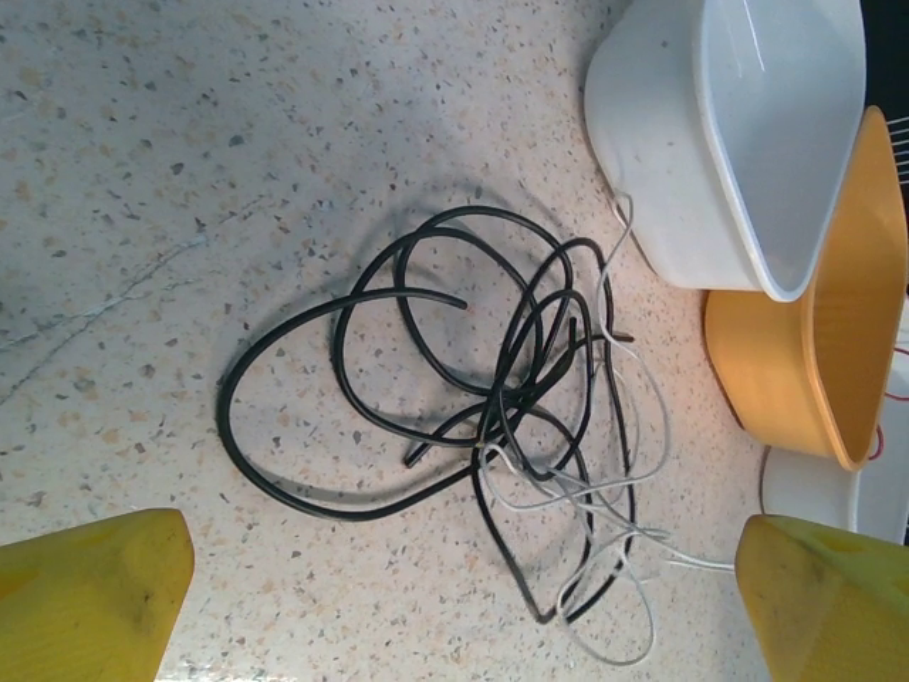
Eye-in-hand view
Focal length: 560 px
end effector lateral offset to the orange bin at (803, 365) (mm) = right 185
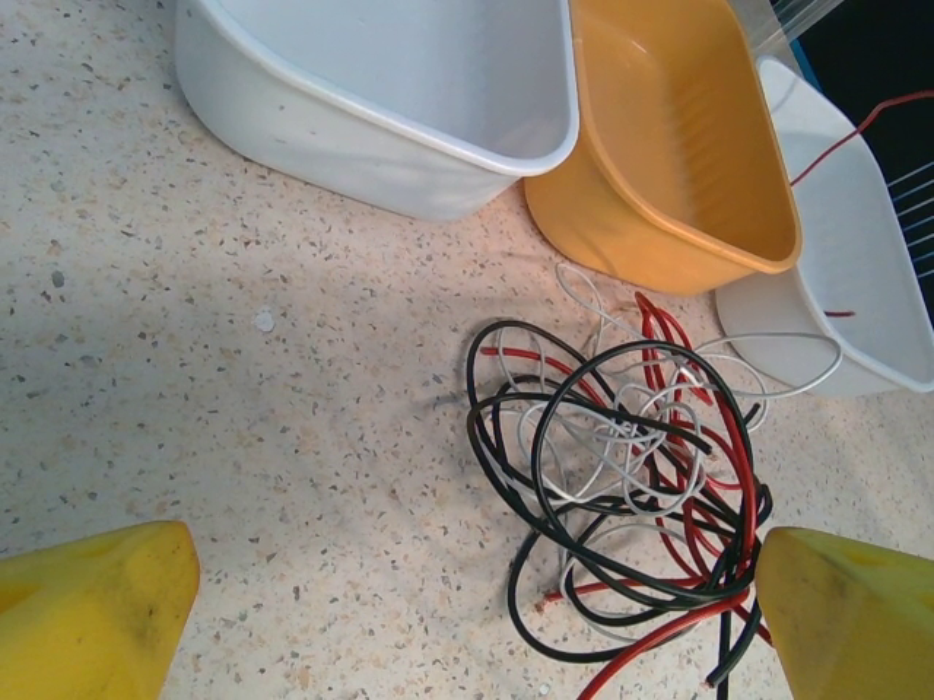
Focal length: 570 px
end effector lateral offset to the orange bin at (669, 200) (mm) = right 128
